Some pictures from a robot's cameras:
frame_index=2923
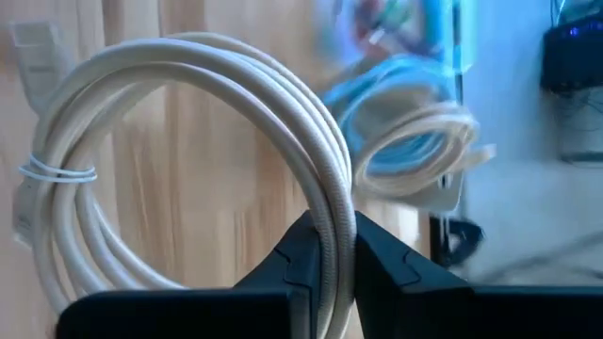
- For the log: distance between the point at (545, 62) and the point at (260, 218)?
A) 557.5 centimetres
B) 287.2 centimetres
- B
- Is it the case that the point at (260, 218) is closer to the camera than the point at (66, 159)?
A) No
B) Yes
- A
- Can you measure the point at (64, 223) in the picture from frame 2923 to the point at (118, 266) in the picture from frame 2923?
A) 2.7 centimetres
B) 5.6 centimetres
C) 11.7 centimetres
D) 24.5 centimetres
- A
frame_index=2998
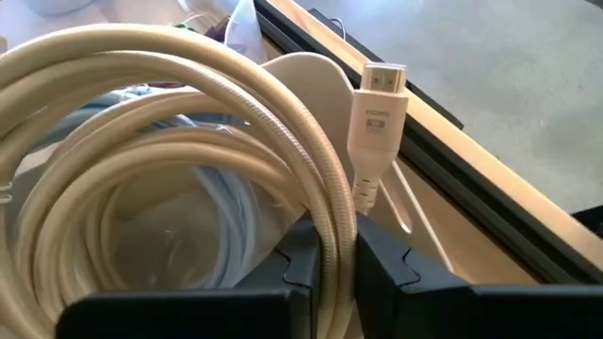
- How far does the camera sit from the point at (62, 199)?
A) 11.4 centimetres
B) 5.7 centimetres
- A
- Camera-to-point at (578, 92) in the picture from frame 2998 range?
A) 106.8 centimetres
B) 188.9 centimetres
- A
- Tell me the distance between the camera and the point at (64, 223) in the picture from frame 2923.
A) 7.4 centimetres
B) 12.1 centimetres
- B
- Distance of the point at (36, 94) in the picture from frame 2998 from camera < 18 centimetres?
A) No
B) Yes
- B
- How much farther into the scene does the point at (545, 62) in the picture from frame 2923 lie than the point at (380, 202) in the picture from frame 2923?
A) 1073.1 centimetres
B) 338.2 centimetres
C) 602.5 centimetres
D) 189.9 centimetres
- D
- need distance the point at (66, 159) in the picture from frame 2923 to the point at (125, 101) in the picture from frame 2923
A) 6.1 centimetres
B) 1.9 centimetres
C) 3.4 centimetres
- C
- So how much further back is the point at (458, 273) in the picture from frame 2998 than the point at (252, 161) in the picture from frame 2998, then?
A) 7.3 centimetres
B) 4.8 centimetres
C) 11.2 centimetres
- A
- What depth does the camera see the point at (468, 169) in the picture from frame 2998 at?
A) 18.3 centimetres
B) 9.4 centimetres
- A
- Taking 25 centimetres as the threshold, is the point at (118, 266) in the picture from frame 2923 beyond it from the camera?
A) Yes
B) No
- B
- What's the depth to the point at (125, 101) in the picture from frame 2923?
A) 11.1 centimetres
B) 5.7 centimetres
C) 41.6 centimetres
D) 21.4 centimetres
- A
